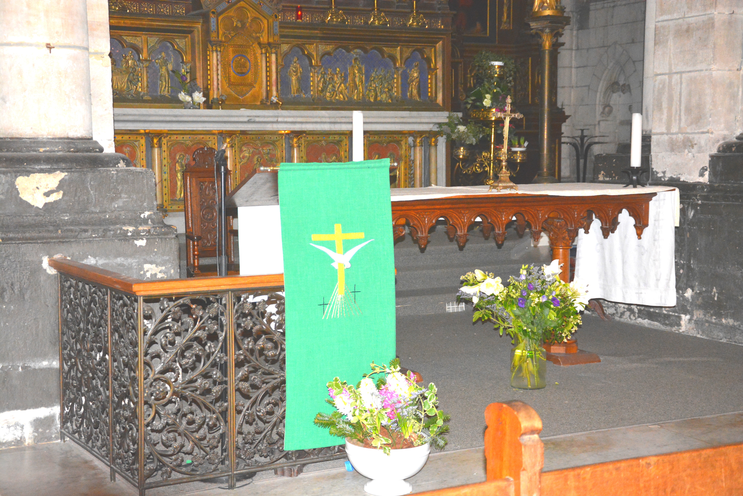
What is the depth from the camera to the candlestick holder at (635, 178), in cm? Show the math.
Edges: (621, 171), (646, 171)
True size parallel to the image plane ≈ 14.6 cm
Apparent size = 646 - 621 = 25 px
Focal length ≈ 1240 px
Distance = focal length · true size / apparent size = 1240 · 14.6 / 25 = 724.2 cm
